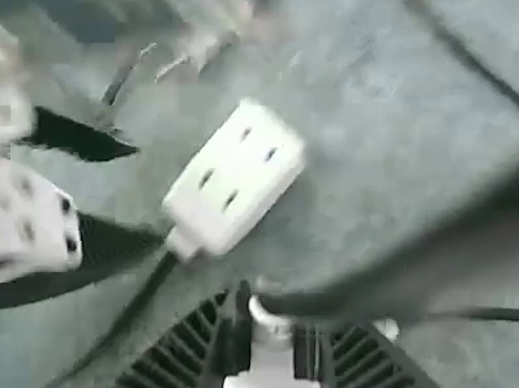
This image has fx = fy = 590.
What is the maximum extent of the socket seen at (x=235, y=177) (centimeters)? 6.5cm
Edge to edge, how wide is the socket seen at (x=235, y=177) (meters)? 0.034m
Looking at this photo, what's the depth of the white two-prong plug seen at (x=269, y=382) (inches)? 5.0in
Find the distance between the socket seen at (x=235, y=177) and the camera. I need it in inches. 8.6in
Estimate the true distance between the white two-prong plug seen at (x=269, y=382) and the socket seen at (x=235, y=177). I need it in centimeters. 10.5cm
